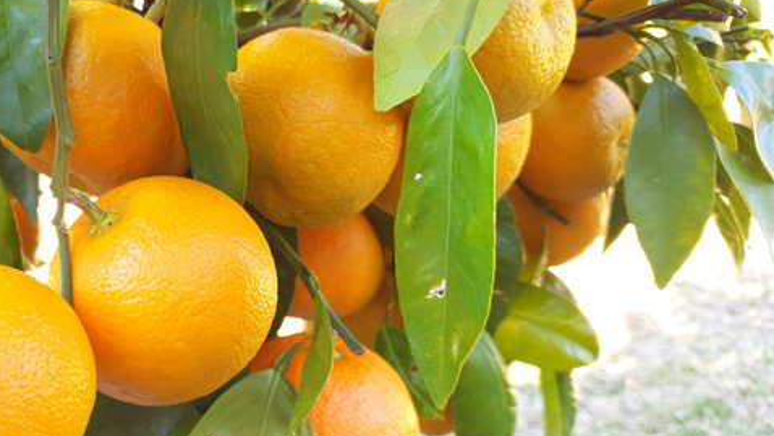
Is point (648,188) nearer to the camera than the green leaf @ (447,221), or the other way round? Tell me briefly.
The green leaf @ (447,221) is nearer the lens.
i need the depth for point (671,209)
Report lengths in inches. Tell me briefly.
Close to 16.4 inches.
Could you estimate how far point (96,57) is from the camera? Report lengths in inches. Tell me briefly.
It's roughly 13.8 inches from the lens.
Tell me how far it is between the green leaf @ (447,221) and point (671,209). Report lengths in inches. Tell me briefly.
Estimated: 6.1 inches.
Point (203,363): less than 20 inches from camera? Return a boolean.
True
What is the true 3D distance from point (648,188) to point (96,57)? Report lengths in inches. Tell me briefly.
That's roughly 8.6 inches.
